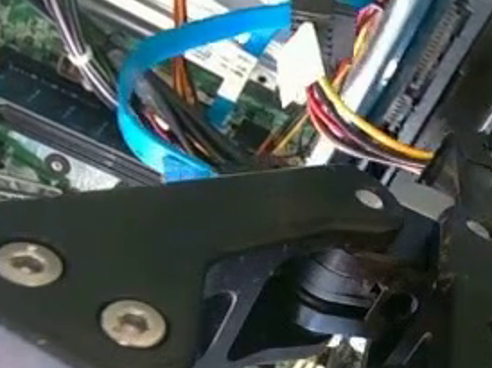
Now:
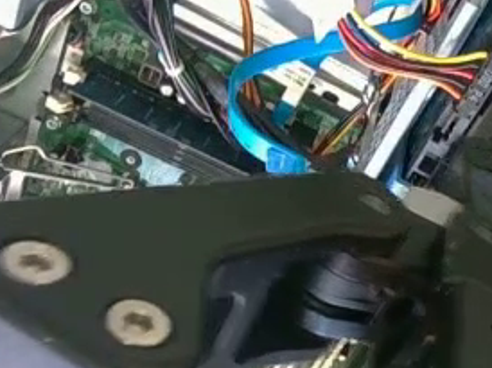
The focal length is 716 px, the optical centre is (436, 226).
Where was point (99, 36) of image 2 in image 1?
[10, 22]
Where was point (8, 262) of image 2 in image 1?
on the gripper
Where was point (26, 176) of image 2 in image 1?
out of view
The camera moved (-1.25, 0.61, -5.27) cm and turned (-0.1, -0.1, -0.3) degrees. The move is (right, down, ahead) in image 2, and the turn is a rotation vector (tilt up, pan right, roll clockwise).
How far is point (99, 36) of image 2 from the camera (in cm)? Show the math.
Same point in image 1: (10, 22)
Lens distortion: too large to triangulate
Depth by eye: about 35.6 cm
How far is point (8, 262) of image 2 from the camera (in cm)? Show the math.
Same point in image 1: it moves with the camera, so can't triangulate
Depth by eye: about 6.8 cm
